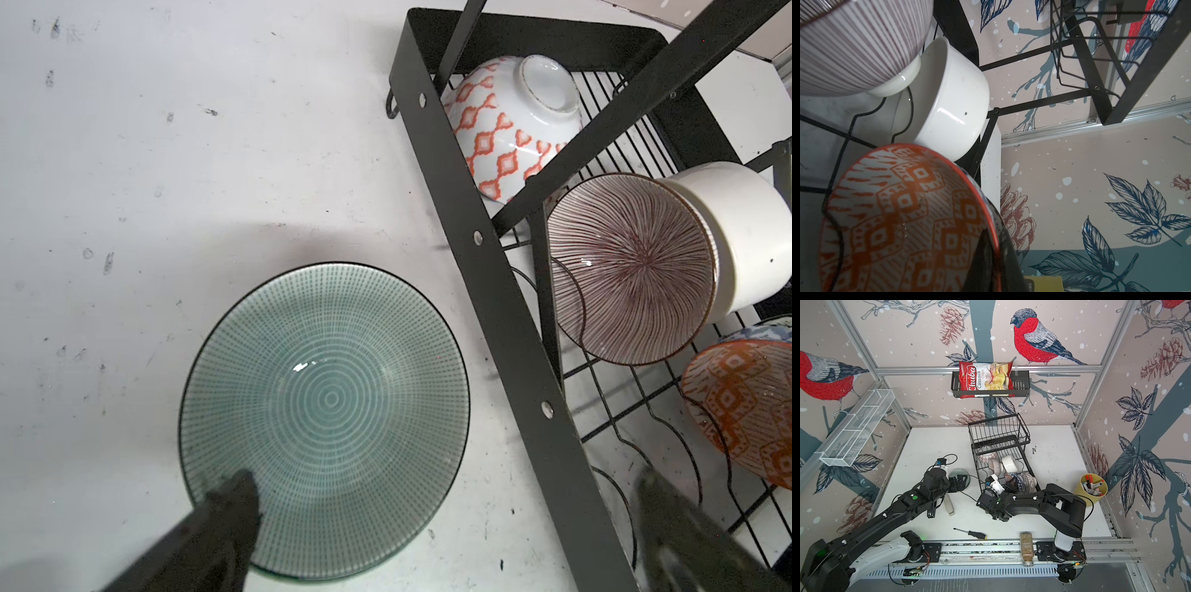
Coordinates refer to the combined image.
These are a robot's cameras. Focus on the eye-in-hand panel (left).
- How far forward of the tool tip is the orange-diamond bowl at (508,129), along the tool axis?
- Roughly 20.2 cm
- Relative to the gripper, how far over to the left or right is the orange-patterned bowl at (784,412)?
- Right by 25.1 cm
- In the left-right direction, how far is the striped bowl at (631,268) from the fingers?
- Right by 13.8 cm
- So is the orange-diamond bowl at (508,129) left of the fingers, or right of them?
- Right
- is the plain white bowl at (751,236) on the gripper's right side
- Yes
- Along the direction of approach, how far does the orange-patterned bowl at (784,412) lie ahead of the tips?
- Roughly 14.0 cm
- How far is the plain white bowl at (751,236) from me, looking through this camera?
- Roughly 23.9 cm
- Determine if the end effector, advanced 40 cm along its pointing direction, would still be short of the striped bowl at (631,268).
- No
